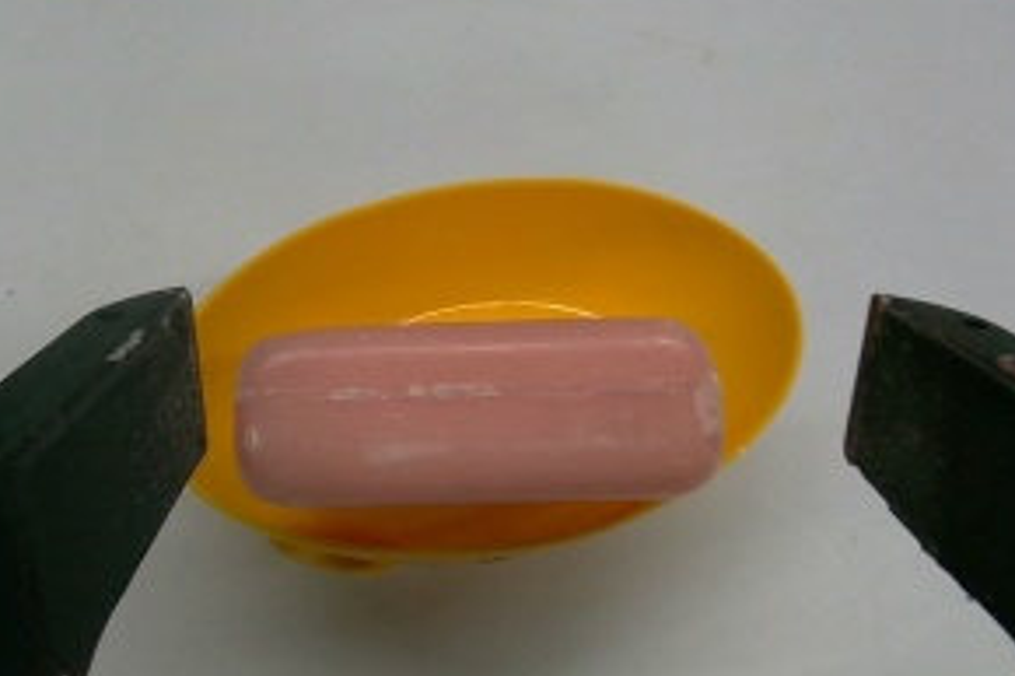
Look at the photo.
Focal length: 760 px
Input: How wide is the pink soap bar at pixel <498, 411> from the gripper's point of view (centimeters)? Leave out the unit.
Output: 2.7
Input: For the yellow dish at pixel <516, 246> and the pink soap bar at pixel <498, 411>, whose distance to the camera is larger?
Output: yellow dish
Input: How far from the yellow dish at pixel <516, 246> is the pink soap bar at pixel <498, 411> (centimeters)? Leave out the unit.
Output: 6.3
